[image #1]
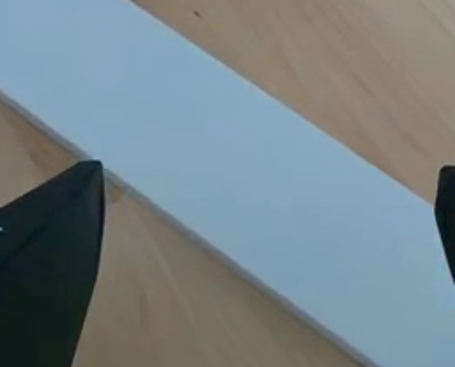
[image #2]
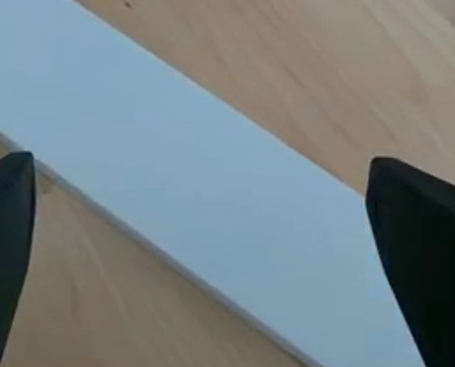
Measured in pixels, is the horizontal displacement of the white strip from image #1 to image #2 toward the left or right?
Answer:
Left
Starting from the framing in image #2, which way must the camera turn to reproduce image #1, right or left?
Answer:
Left
